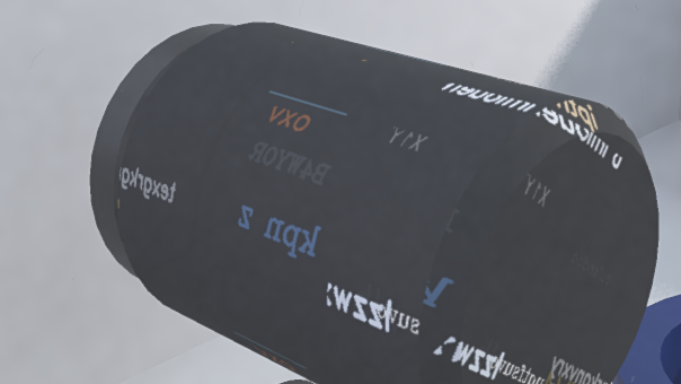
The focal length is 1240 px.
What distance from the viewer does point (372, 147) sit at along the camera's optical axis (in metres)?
0.269

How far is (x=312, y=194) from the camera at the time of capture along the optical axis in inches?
10.75

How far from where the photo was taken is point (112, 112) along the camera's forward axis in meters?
0.331

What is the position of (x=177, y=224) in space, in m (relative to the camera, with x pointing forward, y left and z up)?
(0.304, 0.040, -0.008)

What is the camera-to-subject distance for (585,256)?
0.908 ft

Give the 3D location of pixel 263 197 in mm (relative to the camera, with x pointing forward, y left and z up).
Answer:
(283, 17, -1)

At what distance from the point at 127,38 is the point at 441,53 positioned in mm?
169

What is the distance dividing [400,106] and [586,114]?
0.041m

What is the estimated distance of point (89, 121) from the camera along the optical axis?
43.1cm

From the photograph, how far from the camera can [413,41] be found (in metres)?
0.537

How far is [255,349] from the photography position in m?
0.311

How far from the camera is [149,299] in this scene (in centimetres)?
47.3

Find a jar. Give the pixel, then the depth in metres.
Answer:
[383,224], 0.258 metres
